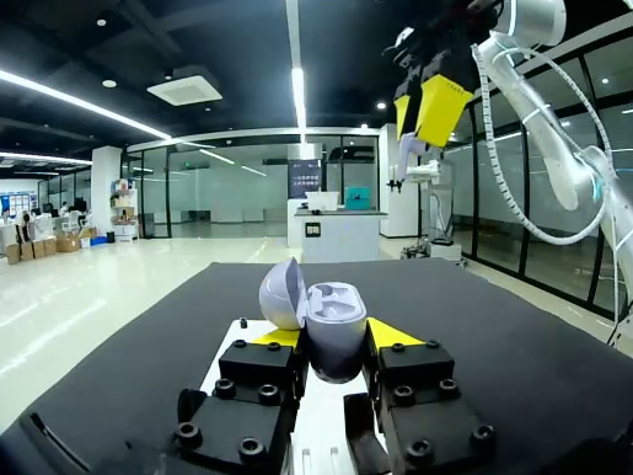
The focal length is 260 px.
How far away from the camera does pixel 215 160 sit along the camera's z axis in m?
4.994

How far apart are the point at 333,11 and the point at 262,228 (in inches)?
154.79

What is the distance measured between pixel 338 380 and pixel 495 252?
3471 millimetres

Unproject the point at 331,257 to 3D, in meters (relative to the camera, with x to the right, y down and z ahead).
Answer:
(0.146, 0.204, 2.600)

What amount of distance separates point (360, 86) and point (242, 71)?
183.2 cm

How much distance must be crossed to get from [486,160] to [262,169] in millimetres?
4016

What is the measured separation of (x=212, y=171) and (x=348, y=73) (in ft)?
11.047

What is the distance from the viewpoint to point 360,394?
154 mm

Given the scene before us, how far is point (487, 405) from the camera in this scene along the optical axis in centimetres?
15.5

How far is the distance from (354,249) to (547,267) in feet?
6.734

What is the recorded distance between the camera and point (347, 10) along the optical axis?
5.959 feet

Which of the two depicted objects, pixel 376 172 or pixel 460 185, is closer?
pixel 460 185

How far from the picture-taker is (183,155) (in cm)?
500.3

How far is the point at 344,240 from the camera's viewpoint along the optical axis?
2598 millimetres

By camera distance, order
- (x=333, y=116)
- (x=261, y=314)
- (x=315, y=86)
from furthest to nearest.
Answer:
1. (x=333, y=116)
2. (x=315, y=86)
3. (x=261, y=314)

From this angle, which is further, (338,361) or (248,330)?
(248,330)

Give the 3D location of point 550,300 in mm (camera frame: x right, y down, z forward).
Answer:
(1950, 586, 1480)

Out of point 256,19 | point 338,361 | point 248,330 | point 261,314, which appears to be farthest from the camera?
point 256,19

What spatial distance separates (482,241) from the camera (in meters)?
3.060

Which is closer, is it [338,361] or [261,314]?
[338,361]

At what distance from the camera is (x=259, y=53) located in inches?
102.54

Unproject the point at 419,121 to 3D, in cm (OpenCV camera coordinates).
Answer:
(5.7, -6.6, 12.7)

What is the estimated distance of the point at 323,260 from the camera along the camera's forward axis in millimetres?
2595
